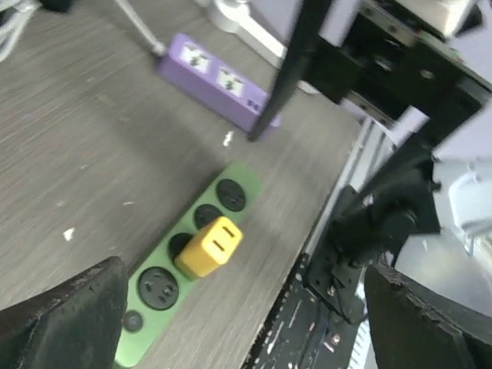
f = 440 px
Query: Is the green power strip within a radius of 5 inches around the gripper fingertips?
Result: Nope.
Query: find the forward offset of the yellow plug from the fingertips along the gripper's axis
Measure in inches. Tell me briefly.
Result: 4.6 inches along the approach axis.
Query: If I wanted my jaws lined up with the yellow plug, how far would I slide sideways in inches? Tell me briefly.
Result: 1.1 inches to the left.
